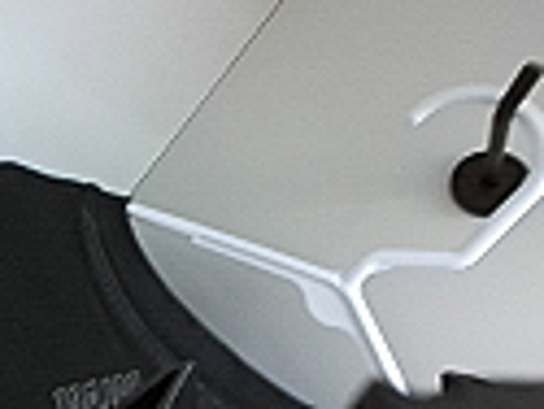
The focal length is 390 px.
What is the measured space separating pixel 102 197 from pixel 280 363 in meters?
0.196

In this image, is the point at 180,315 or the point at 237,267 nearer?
the point at 180,315

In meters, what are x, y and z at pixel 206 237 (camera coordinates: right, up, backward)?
(-0.066, -0.033, -0.388)

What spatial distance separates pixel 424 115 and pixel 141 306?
26.9 cm

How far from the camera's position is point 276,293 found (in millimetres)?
341

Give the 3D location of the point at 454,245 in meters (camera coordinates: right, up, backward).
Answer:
(0.137, -0.031, -0.304)

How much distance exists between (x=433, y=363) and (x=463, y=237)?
0.095 meters

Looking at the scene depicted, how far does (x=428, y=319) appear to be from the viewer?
0.294 m

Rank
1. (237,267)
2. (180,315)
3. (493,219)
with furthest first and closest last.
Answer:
(237,267) → (493,219) → (180,315)

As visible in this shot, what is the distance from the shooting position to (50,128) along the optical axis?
0.354 metres

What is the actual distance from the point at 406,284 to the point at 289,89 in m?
0.223

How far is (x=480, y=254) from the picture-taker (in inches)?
11.58

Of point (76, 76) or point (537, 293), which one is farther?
point (76, 76)

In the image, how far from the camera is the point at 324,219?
34.8 centimetres

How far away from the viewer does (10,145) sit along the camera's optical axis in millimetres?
336

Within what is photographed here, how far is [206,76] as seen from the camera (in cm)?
43.9

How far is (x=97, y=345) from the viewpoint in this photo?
0.754 ft

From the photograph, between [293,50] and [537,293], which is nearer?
[537,293]

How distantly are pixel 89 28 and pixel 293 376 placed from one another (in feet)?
1.142

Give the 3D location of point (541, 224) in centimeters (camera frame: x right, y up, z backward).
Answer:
(18.8, -1.4, -28.6)

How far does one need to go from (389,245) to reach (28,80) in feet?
1.099

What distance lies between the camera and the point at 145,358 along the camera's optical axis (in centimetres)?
22.1

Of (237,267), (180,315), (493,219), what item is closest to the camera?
(180,315)
